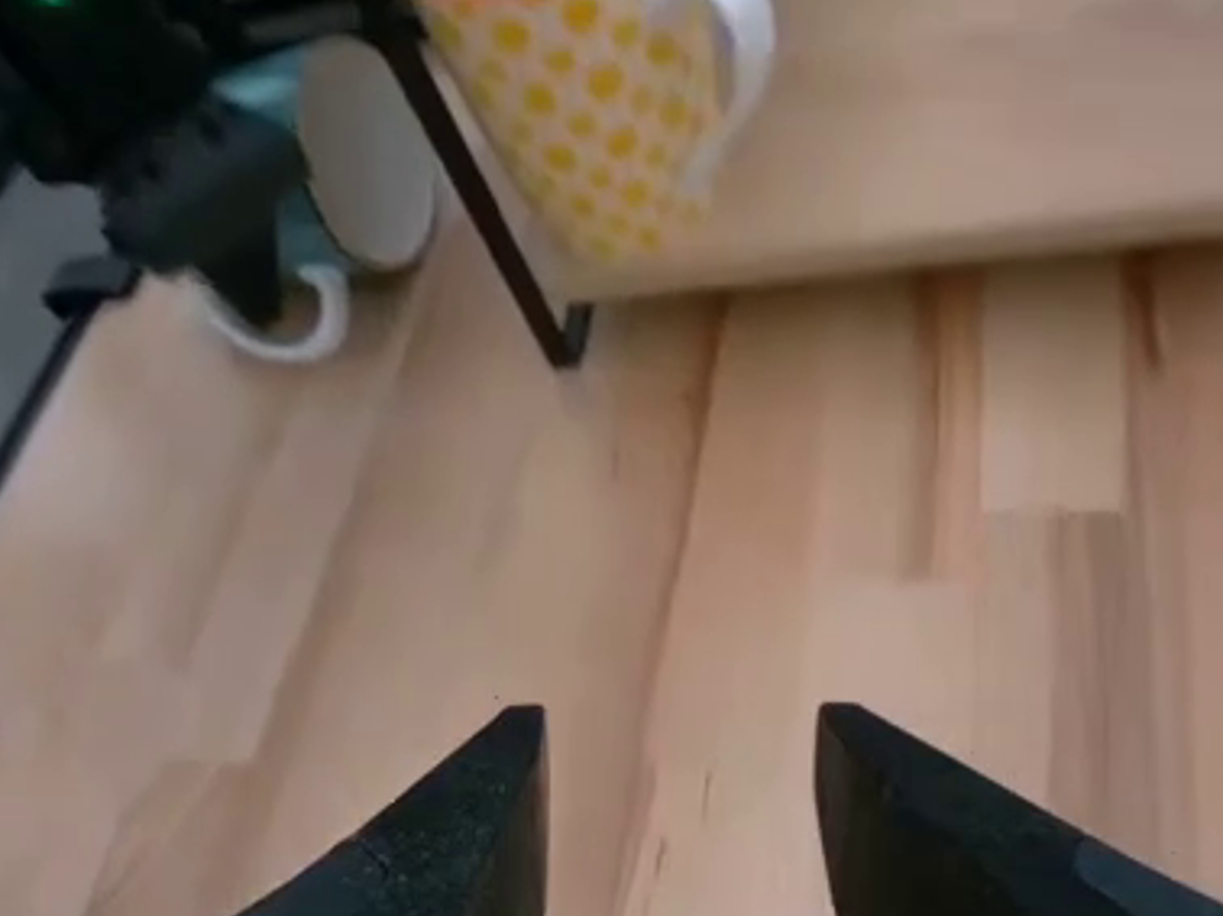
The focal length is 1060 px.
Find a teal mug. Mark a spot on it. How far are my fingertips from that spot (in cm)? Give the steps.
Where the fingertips would meet: at (697, 742), depth ≈ 10.9 cm
Teal mug: at (318, 89), depth ≈ 41.7 cm
Ahead = object depth − fingertip depth = 41.7 − 10.9 = 30.8 cm
Right of the fingertips ≈ -12.0 cm
Down from the fingertips ≈ -20.6 cm
Straight-line distance = √(ahead² + right² + down²) = √(30.8² + (-12.0)² + (-20.6)²) = 38.9 cm
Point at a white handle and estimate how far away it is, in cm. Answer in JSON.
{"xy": [742, 37], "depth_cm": 28.2}
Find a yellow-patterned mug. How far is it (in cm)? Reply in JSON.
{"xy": [583, 53], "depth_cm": 29.0}
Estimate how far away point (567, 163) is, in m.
0.323
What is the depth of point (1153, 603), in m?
0.295
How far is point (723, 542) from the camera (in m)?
0.350
